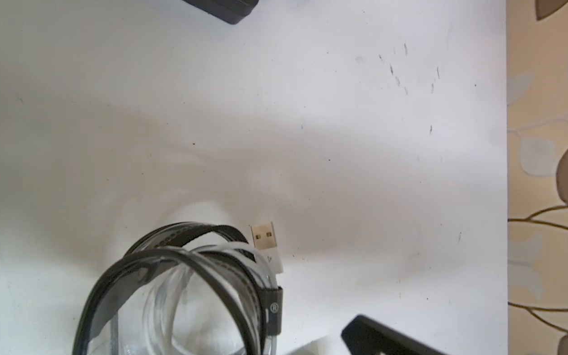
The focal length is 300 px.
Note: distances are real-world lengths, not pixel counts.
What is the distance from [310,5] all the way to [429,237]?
10.39 inches

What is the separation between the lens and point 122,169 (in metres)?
0.156

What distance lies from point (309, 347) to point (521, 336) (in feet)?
1.688

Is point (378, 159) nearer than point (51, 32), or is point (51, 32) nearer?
point (51, 32)

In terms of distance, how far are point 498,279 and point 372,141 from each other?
13.94 inches

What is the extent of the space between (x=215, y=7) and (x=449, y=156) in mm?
331

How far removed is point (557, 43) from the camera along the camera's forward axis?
21.58 inches

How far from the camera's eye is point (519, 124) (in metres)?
0.575

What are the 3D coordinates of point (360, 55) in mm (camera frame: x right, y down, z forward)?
(68, -103, 295)

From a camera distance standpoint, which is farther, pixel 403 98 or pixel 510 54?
pixel 510 54

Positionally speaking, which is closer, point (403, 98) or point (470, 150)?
point (403, 98)

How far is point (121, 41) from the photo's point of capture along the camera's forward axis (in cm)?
16.0

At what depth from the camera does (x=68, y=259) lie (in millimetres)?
136

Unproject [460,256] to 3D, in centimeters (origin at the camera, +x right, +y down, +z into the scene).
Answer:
(22.4, 9.7, 40.8)

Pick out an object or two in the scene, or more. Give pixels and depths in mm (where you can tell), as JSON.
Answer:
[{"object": "coiled white cable", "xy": [169, 354]}, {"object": "metal USB plug", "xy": [263, 237], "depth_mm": 211}]

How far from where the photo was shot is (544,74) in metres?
0.556

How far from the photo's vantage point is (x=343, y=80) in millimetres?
277

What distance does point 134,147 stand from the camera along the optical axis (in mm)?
160
